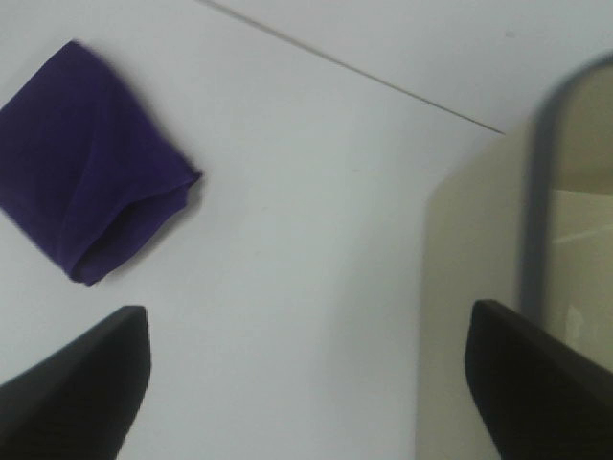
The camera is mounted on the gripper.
Operator: Depth estimate for pixel (284, 417), please. A rough figure will do.
Robot: around 395 millimeters
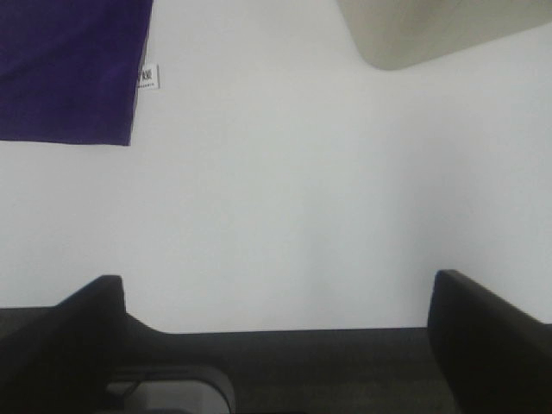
Operator: Depth estimate for pixel (221, 316), please. A rough figure will do.
Robot: around 360 millimeters
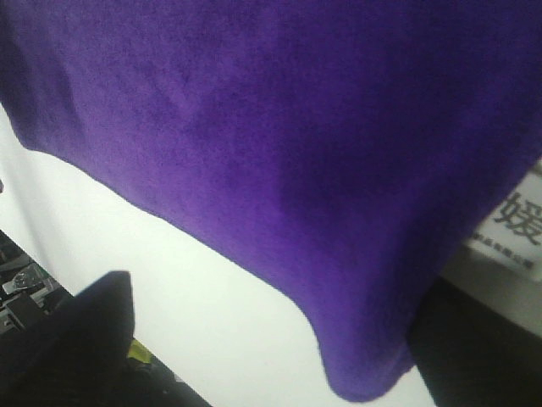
Operator: Depth estimate for pixel (499, 166), please. A rough figure will do.
Robot: around 80 millimeters
